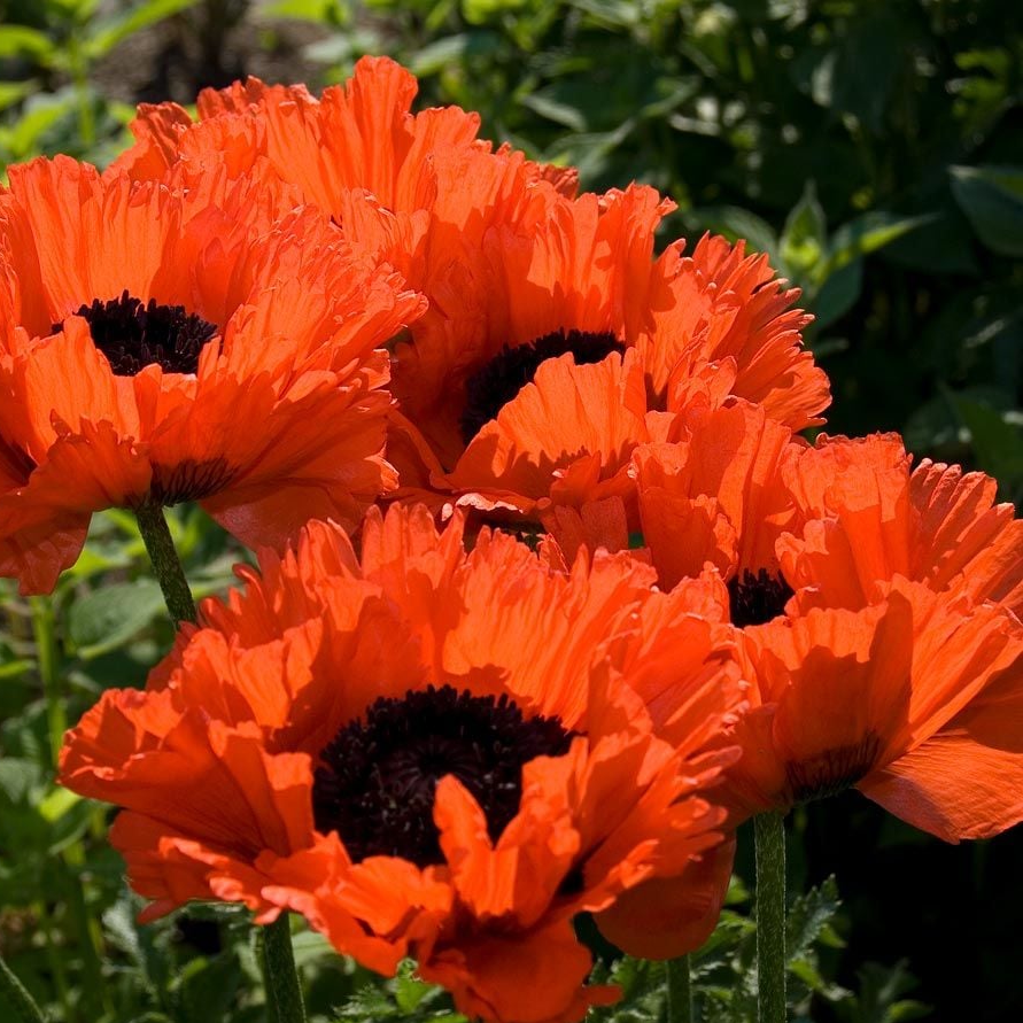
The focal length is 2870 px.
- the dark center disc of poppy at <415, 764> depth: 504 millimetres
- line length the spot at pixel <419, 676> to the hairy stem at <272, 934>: 70 millimetres
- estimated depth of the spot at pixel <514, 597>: 502 millimetres
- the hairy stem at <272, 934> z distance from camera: 557 millimetres
